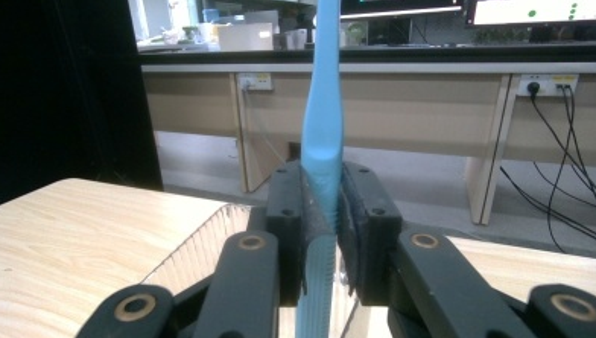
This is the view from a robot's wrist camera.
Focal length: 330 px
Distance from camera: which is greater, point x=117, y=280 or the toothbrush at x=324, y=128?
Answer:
Point x=117, y=280.
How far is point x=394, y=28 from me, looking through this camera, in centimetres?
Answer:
About 165.3 centimetres.
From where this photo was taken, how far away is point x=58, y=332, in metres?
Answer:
About 0.271 metres.
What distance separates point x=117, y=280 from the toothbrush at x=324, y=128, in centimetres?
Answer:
About 32.7 centimetres.
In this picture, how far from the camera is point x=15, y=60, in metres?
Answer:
About 1.024 metres.
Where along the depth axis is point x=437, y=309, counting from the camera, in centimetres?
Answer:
About 5.4 centimetres.
